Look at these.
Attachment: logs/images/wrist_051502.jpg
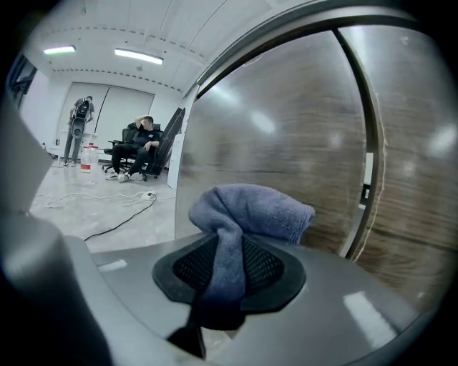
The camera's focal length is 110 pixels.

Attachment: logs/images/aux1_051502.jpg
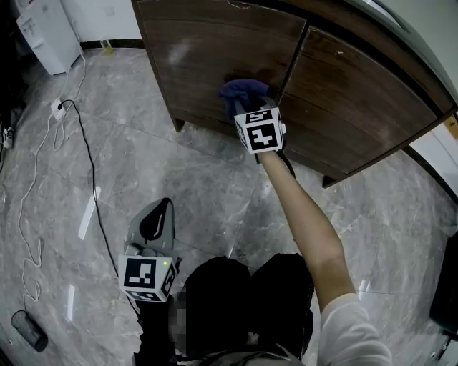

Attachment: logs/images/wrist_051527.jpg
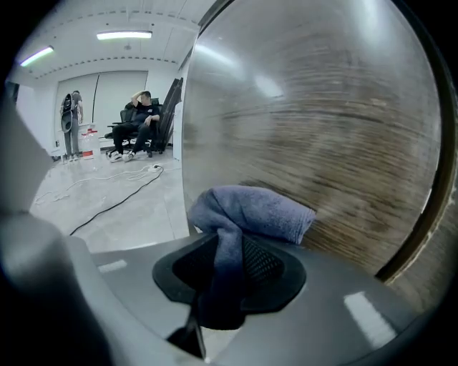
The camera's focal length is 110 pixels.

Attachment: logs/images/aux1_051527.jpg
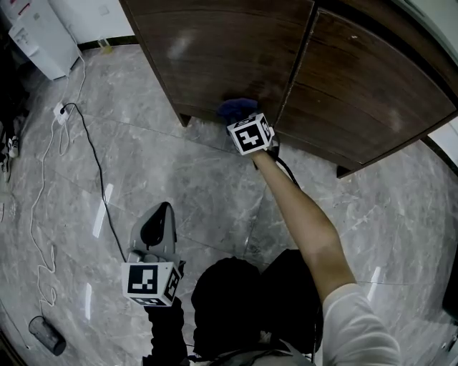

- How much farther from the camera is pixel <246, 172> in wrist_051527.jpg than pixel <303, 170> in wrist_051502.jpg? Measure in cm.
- 2.6 cm
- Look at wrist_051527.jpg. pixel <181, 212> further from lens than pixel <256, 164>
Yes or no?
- yes
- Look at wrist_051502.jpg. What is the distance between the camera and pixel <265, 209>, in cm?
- 9.4 cm
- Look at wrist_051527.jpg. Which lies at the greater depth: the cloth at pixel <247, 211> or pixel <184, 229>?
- pixel <184, 229>
